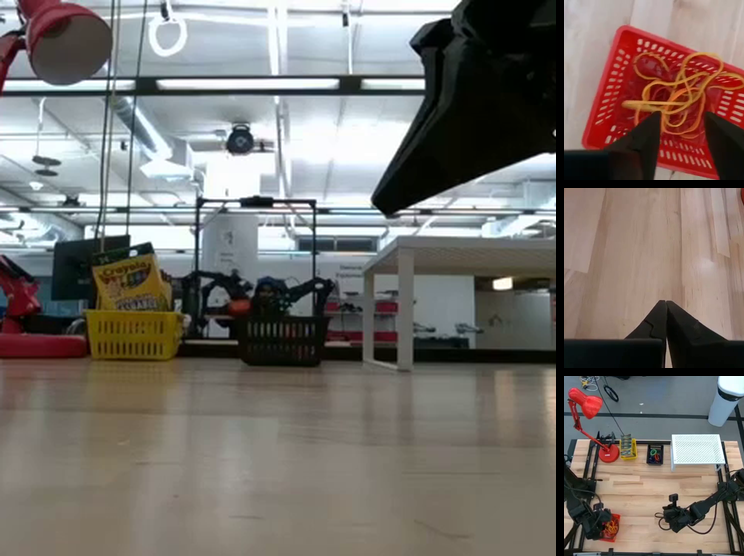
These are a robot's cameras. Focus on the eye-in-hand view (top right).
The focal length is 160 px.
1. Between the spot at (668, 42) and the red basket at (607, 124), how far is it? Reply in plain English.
Straight line: 10.6 centimetres.
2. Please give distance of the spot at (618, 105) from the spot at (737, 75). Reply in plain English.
Just about 13.4 centimetres.
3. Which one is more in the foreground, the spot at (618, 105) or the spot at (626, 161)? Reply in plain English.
The spot at (626, 161) is in front.
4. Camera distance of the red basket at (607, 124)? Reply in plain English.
Depth: 17.7 centimetres.
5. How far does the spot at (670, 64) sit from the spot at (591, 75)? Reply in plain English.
It's about 9.2 centimetres.
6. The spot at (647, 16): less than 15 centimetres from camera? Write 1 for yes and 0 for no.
0
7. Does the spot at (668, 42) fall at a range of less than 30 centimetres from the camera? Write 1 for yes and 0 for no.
1
